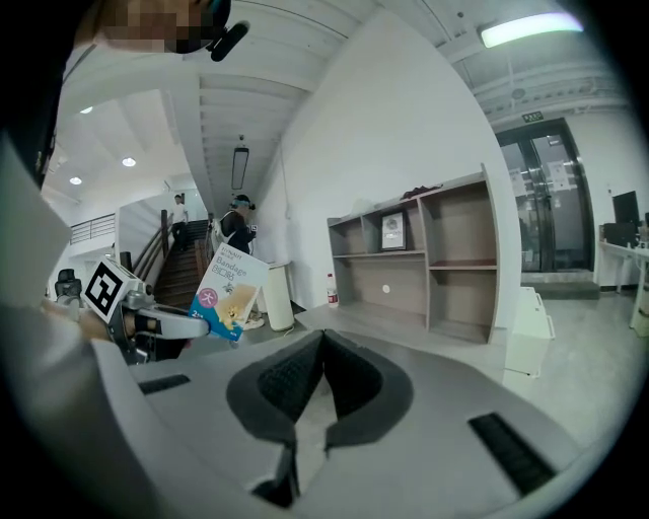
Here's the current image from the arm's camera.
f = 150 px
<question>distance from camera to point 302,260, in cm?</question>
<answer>174.0</answer>
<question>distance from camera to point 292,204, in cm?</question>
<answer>173.6</answer>
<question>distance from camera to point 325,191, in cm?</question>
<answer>119.1</answer>
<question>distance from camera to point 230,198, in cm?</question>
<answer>335.4</answer>
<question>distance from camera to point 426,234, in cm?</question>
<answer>52.1</answer>
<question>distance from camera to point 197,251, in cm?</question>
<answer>226.8</answer>
